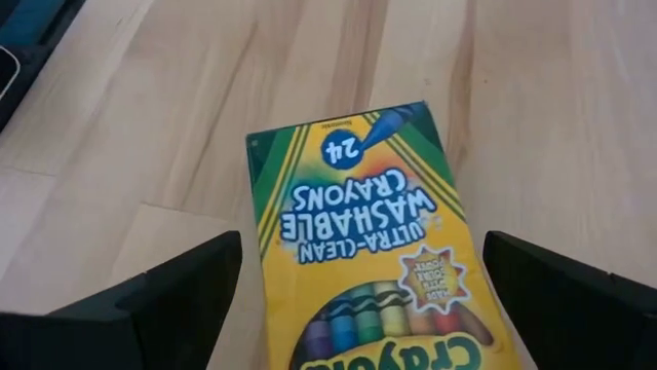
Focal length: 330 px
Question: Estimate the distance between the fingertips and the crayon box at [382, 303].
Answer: 2.0 cm.

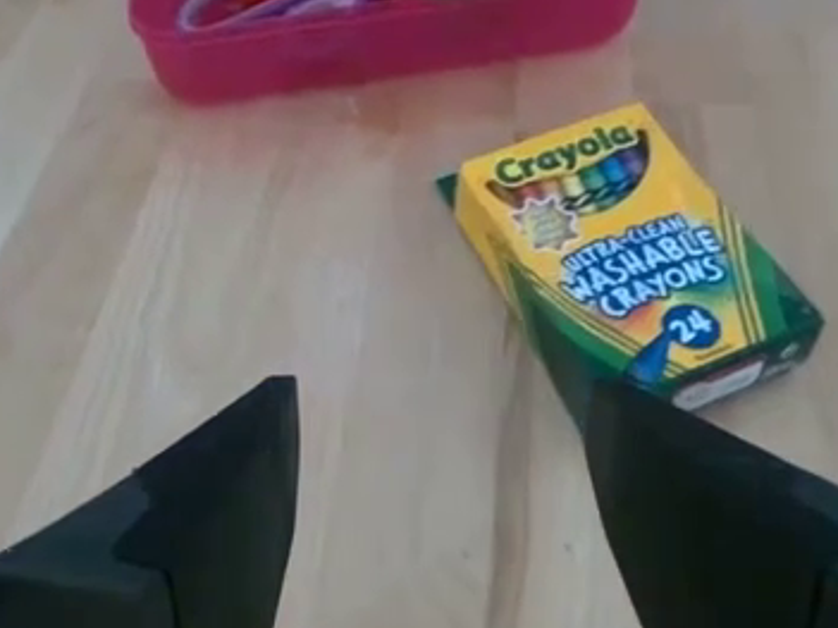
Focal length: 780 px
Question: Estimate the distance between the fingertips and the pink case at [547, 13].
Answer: 24.6 cm.

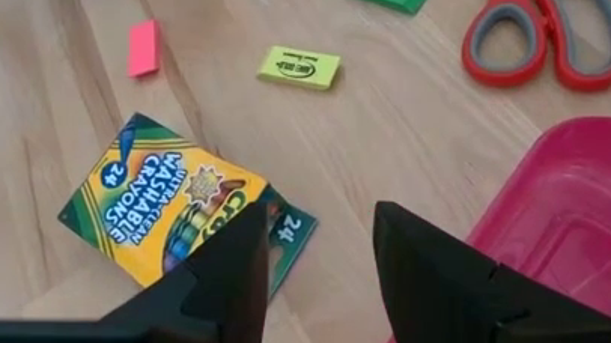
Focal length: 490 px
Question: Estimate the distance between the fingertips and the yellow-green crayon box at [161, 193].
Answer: 15.3 cm.

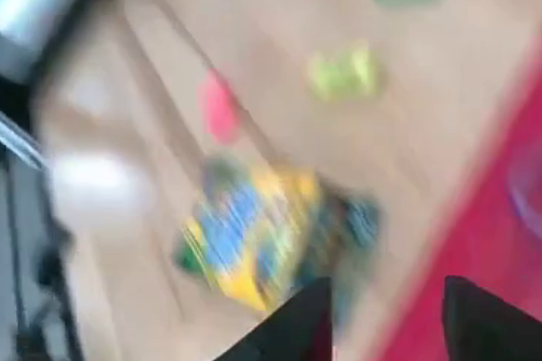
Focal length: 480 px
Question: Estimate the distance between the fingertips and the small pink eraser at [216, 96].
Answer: 29.1 cm.

